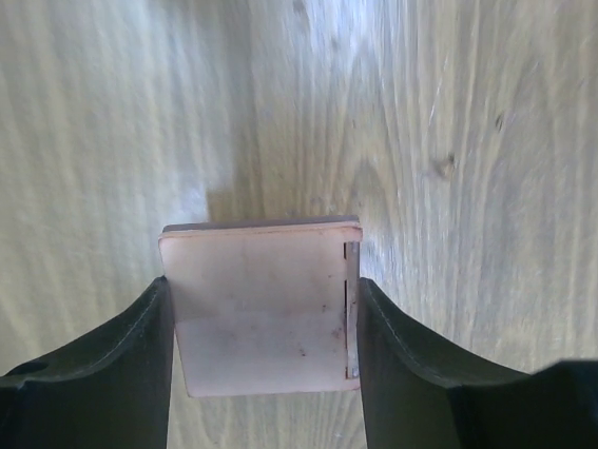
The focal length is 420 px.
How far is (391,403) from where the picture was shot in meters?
0.082

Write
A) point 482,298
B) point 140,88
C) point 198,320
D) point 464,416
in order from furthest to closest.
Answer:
point 482,298 → point 140,88 → point 198,320 → point 464,416

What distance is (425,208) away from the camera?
0.178 meters

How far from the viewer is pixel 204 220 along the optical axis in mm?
177

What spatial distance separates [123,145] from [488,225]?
0.158 metres

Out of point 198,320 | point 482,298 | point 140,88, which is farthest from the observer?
point 482,298

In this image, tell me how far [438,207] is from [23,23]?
0.181m

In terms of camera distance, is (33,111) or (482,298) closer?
(33,111)

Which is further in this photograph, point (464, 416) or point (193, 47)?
point (193, 47)

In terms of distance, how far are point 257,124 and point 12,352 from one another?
0.519 feet

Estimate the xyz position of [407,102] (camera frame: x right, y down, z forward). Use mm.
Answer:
(43, -49, 167)

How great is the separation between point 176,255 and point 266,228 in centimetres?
3.1

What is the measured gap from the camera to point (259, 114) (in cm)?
16.7

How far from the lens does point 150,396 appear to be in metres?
0.094

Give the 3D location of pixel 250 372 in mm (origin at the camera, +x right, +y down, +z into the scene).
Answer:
(-18, 54, 150)

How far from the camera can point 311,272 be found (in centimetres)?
13.7

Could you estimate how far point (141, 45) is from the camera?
0.524 feet

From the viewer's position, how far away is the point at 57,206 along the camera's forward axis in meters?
0.174

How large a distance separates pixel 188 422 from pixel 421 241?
5.60 inches

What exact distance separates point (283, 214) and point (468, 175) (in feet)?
0.261

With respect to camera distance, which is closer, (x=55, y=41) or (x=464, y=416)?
(x=464, y=416)

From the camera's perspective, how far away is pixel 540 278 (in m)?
0.187

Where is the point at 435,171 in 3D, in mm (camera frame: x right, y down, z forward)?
(57, -22, 174)
